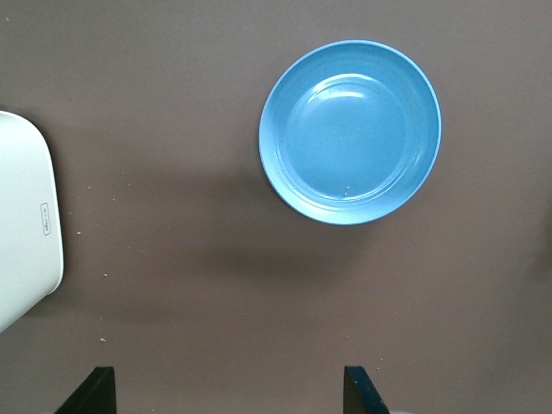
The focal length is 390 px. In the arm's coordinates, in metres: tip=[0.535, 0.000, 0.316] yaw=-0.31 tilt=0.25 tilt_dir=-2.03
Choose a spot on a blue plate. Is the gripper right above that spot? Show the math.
Blue plate: pixel (350, 126)
Where the gripper would land: (256, 190)
Error right in the picture ≈ 0.108 m
Error up in the picture ≈ 0.075 m
Picture right, in the arm's axes = (cos(yaw), sin(yaw)) = (cos(-0.31), sin(-0.31)) = (0.952, -0.305)
Picture up, in the arm's axes = (-sin(yaw), cos(yaw)) = (0.305, 0.952)
Move = error right × picture right + error up × picture up = 0.108 × (0.952, -0.305) + 0.075 × (0.305, 0.952) = (0.126, 0.038) m
Target = tip + move = (0.535, 0.000) + (0.126, 0.038) = (0.661, 0.038) m
Length of the move = √(0.126² + 0.038²) = 0.132 m
Lined up (within 0.02 m)? 0.132 ≥ 0.02, so no
